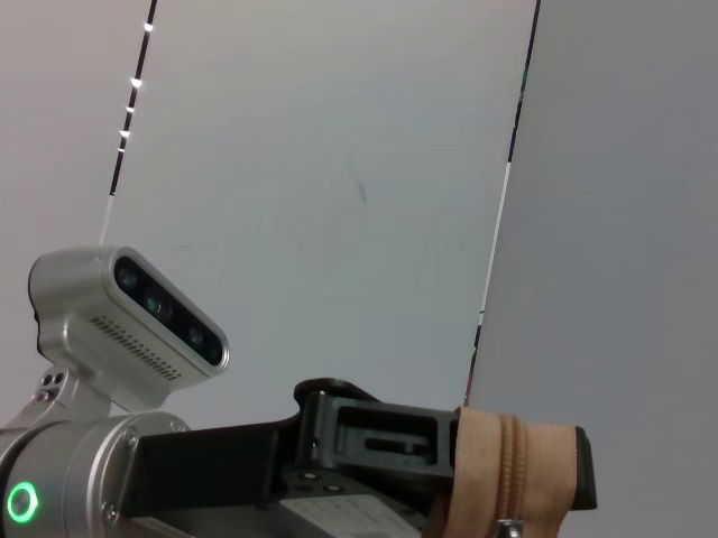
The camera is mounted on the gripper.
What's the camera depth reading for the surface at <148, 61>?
approximately 647 mm
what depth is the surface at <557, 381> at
approximately 741 mm
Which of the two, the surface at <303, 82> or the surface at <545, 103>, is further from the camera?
the surface at <545, 103>
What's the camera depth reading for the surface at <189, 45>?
approximately 662 mm
